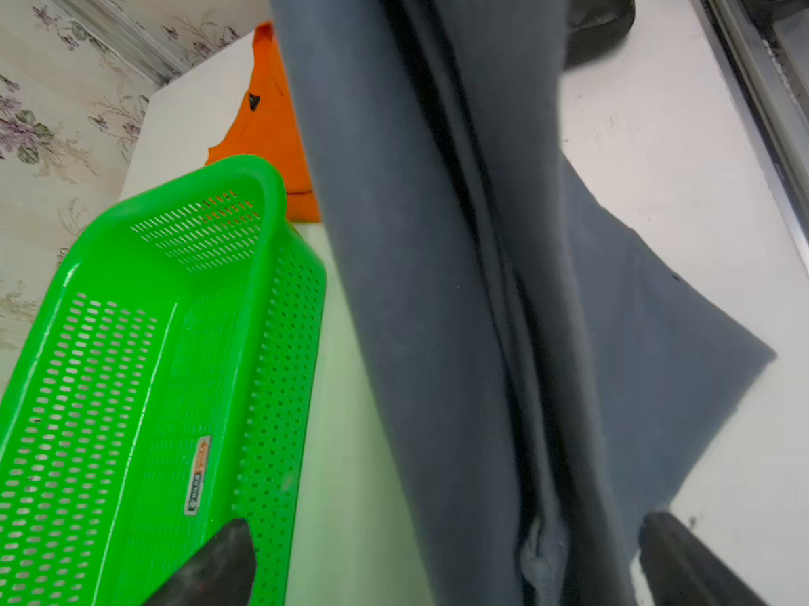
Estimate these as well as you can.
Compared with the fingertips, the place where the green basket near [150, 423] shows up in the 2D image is higher.
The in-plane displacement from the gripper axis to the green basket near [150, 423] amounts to 273 millimeters left and 209 millimeters down.
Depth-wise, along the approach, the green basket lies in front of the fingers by 251 millimeters.
